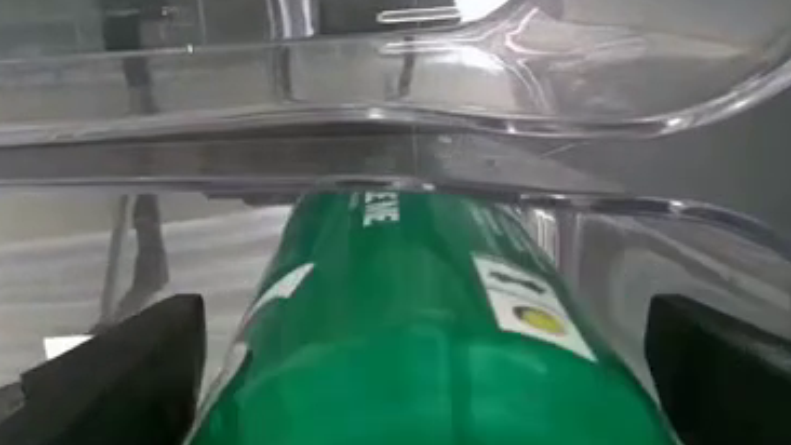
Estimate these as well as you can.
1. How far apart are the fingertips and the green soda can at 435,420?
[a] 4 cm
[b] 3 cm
a
